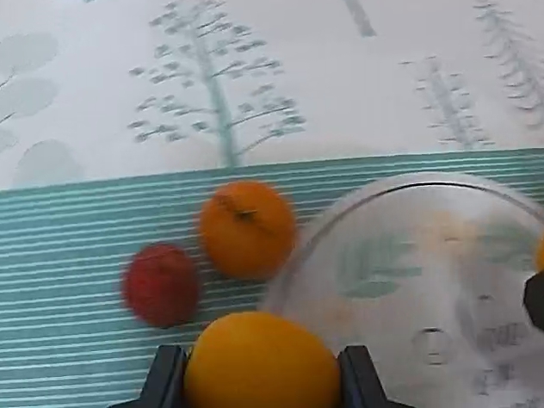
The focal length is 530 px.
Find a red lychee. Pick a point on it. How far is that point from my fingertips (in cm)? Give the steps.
Where the fingertips would meet: pixel (252, 366), depth ≈ 13.1 cm
Red lychee: pixel (160, 283), depth ≈ 18.7 cm
Forward = object depth - fingertip depth = 18.7 - 13.1 = 5.6 cm
Right of the fingertips ≈ -3.3 cm
Down from the fingertips ≈ -1.5 cm
Straight-line distance = sqrt(forward^2 + right^2 + down^2) = sqrt(5.6^2 + (-3.3)^2 + (-1.5)^2) = 6.7 cm
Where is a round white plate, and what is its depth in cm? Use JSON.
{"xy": [438, 249], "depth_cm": 23.7}
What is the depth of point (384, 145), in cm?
26.0
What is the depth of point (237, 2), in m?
0.30
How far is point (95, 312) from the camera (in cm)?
20.6
